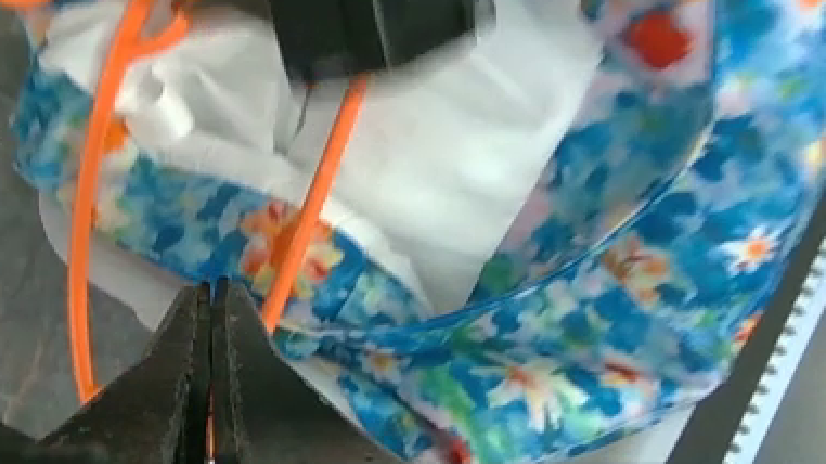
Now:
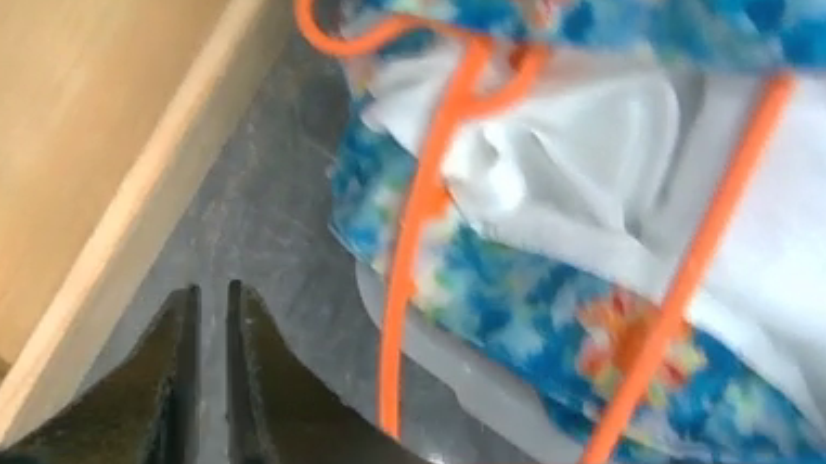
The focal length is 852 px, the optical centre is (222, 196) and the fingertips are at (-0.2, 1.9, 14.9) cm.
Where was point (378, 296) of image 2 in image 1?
[62, 225]
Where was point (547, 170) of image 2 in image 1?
[208, 103]
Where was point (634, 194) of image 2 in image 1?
[279, 122]
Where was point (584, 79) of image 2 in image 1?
[231, 23]
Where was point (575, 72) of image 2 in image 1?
[223, 17]
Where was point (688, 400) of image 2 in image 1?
[328, 290]
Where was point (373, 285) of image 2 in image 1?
[57, 215]
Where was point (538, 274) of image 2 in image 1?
[207, 193]
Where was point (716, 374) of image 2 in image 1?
[350, 268]
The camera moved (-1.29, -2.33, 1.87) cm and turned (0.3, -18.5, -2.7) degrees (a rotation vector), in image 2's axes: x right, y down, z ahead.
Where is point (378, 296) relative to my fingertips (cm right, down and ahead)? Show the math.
Match in image 1: (62, 225)
Lens distortion: small
Without the rotation = (62, 225) rotated by (-0.3, 18.5, 2.7) degrees = (338, 228)
Parallax in y = 228 - 296 = -68 px
Pixels from centre = 228 - 196 = 32 px
Depth = (focal length · move down - pixels from centre · move ahead) / parallax = (852 · (-2.33) - 32 · 1.87) / (-68) = (-1985.16 - 59.84) / (-68) = -2045 / (-68) = 30.1 cm
Right of the camera = (x - centre x) · depth / focal length = (378 - 222) · 30.1 / 852 = 5.5 cm
Down from the camera = (y - centre y) · depth / focal length = (296 - 196) · 30.1 / 852 = 3.5 cm
From the fingertips = (right, down, depth) - fingertips = (5.5, 3.5, 30.1) - (-0.2, 1.9, 14.9) = (5.7, 1.6, 15.2) cm
Between the fingers? no
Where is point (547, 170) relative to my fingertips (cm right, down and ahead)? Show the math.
Match in image 1: (208, 103)
Lens distortion: small
Without the rotation = (208, 103) rotated by (-0.3, 18.5, 2.7) degrees = (496, 109)
Parallax in y = 109 - 170 = -61 px
Pixels from centre = 109 - 196 = -87 px
Depth = (focal length · move down - pixels from centre · move ahead) / parallax = (852 · (-2.33) - (-87) · 1.87) / (-61) = (-1985.16 - (-162.69)) / (-61) = -1822.47 / (-61) = 29.9 cm
Right of the camera = (x - centre x) · depth / focal length = (547 - 222) · 29.9 / 852 = 11.4 cm
Down from the camera = (y - centre y) · depth / focal length = (170 - 196) · 29.9 / 852 = -0.9 cm
From the fingertips = (right, down, depth) - fingertips = (11.4, -0.9, 29.9) - (-0.2, 1.9, 14.9) = (11.6, -2.8, 15.0) cm
Between the fingers? no
